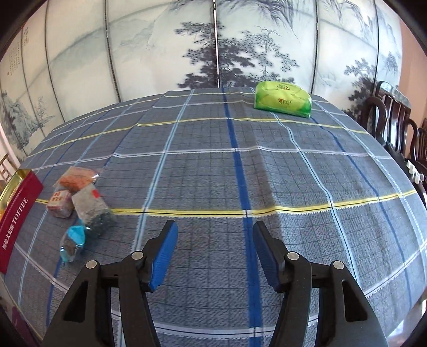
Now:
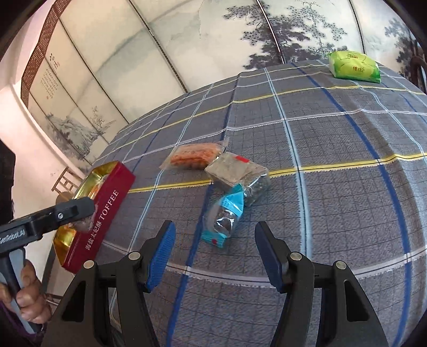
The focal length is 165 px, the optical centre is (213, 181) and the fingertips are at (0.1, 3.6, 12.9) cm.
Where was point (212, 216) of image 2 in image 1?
[61, 241]
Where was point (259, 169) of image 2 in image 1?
[101, 206]
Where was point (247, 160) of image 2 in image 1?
[99, 196]
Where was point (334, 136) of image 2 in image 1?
[202, 178]
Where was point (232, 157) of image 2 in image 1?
[91, 190]
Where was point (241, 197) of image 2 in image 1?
[82, 230]
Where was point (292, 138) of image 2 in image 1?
[159, 175]
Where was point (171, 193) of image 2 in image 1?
[57, 211]
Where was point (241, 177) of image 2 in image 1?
[87, 212]
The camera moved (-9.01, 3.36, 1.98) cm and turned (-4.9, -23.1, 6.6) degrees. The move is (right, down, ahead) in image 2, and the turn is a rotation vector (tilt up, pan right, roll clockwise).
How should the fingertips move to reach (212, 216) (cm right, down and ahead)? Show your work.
Match in image 1: (61, 241)
Lens distortion: too large to triangulate
Depth ~ 13.7 cm
Right of the camera = (x - centre x) * depth / focal length = (212 - 213) * 13.7 / 165 = -0.1 cm
Down from the camera = (y - centre y) * depth / focal length = (216 - 181) * 13.7 / 165 = 2.9 cm
From the fingertips = (right, down, depth) - fingertips = (-0.1, 2.9, 13.7) - (0.1, 3.6, 12.9) = (-0.2, -0.7, 0.8) cm
Between the fingers? maybe
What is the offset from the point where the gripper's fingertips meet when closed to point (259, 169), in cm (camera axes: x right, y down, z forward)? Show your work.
Match in image 1: (101, 206)
Lens distortion: too large to triangulate
Depth ~ 15.1 cm
Right of the camera = (x - centre x) * depth / focal length = (259 - 213) * 15.1 / 165 = 4.2 cm
Down from the camera = (y - centre y) * depth / focal length = (169 - 181) * 15.1 / 165 = -1.1 cm
From the fingertips = (right, down, depth) - fingertips = (4.2, -1.1, 15.1) - (0.1, 3.6, 12.9) = (4.1, -4.7, 2.2) cm
Between the fingers? no
